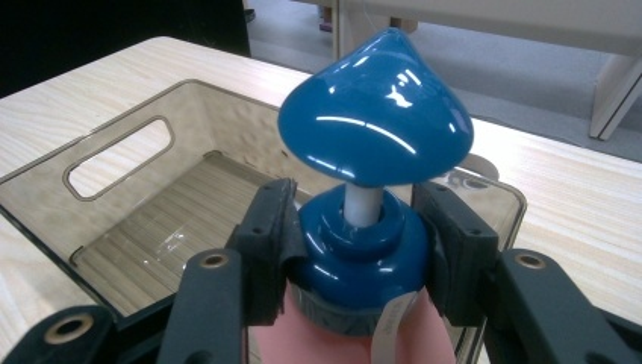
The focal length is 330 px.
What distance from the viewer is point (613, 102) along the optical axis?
1281mm

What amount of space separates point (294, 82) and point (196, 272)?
0.39 metres

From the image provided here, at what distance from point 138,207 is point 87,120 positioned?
186mm

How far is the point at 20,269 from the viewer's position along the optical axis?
0.24 metres

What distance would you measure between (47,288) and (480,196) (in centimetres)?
29.1

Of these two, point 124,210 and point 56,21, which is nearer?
point 124,210

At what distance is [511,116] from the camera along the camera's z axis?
1.55 meters

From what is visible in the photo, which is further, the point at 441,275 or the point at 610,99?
the point at 610,99

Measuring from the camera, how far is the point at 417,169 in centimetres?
5.6

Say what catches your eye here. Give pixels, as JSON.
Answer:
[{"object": "pink pump bottle", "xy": [356, 334]}]

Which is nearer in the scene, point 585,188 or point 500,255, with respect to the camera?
point 500,255

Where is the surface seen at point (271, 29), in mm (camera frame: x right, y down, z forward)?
(-363, -1136, 2450)

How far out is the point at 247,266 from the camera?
71 mm

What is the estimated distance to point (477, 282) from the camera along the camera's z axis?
0.236 feet

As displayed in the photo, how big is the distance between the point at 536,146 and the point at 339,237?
32.1cm

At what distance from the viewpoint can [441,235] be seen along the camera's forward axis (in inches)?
3.16

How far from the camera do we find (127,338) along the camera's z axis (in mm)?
60

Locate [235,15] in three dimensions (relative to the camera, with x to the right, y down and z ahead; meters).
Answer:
(-0.338, -0.660, 1.304)
